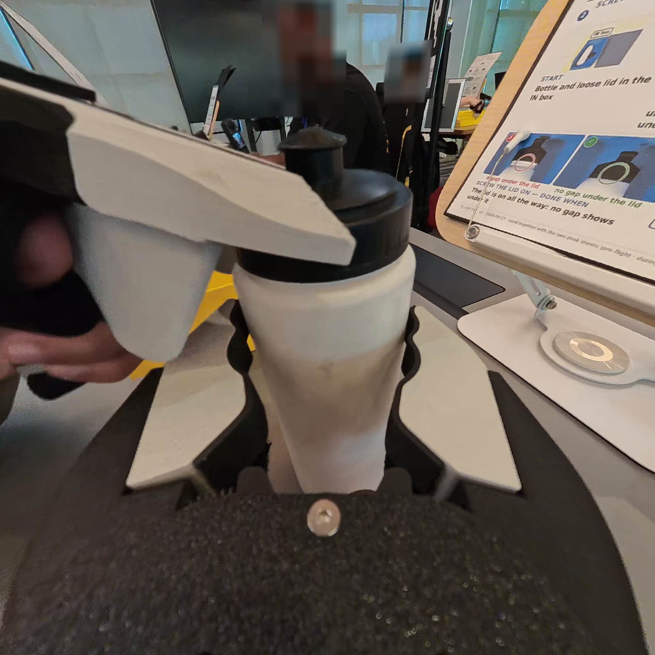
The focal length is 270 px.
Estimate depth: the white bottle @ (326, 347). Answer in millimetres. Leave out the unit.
95
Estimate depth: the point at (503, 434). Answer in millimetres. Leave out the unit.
68
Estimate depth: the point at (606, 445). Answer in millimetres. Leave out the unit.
222
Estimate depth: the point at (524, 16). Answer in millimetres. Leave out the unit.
4838
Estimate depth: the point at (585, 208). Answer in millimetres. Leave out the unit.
198
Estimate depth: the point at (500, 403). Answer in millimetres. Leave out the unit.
77
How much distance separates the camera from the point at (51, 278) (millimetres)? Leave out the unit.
68
